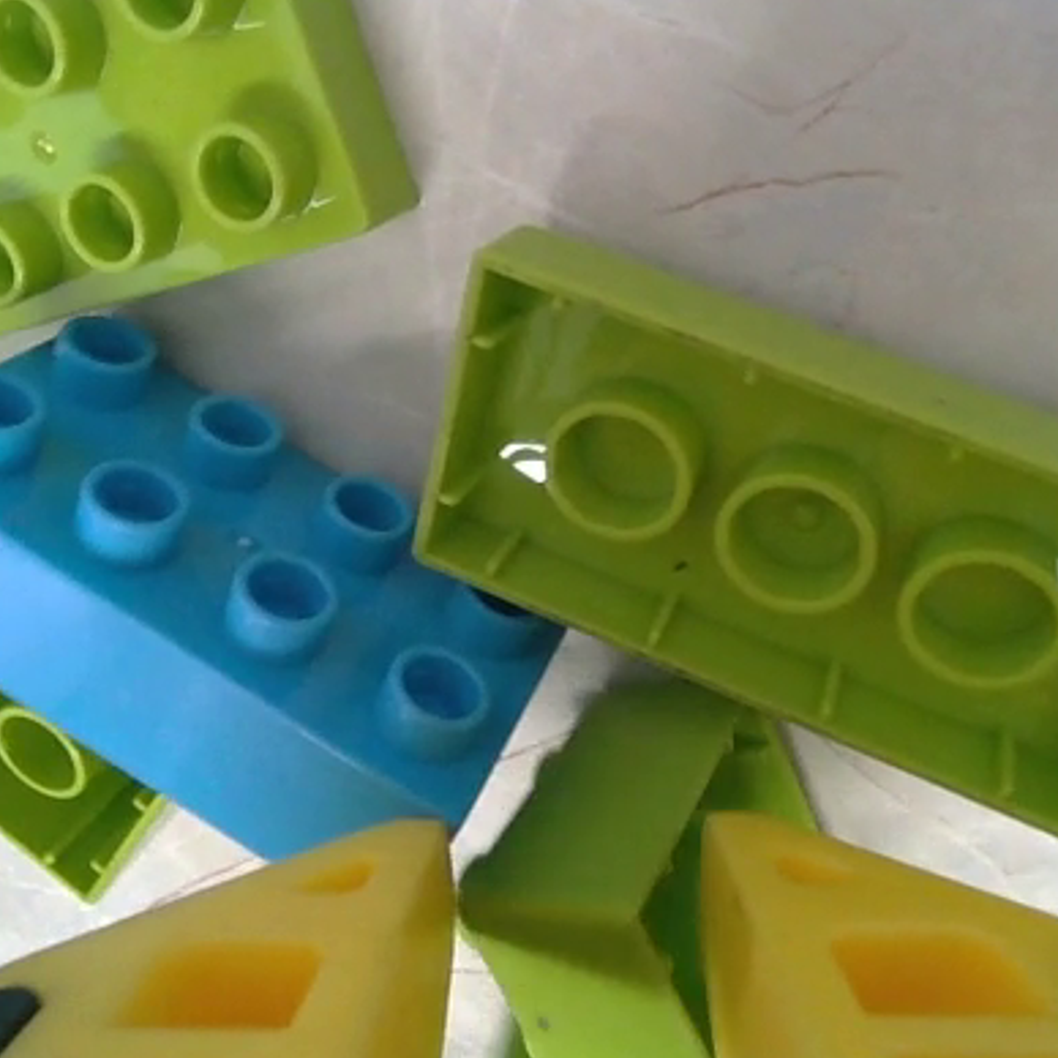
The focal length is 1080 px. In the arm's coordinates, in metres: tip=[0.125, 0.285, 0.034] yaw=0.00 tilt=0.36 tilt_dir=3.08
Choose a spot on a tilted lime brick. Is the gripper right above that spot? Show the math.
Tilted lime brick: pixel (612, 884)
Spot straight below the gripper: (574, 868)
Gap right in the image ≈ 0.005 m
Gap up in the image ≈ 0.006 m
Image right, in the arm's axes = (cos(yaw), sin(yaw)) = (cos(0.00), sin(0.00)) = (1.000, 0.000)
Image up, in the arm's axes = (-sin(yaw), cos(yaw)) = (0.000, 1.000)
Move = gap right * image right + gap up * image up = 0.005 * (1.000, 0.000) + 0.006 * (0.000, 1.000) = (0.005, 0.006) m
Target = tip + move = (0.125, 0.285) + (0.005, 0.006) = (0.130, 0.291) m
Length of the move = sqrt(0.005^2 + 0.006^2) = 0.008 m
Lined up (within 0.02 m)? 0.008 < 0.02, so yes
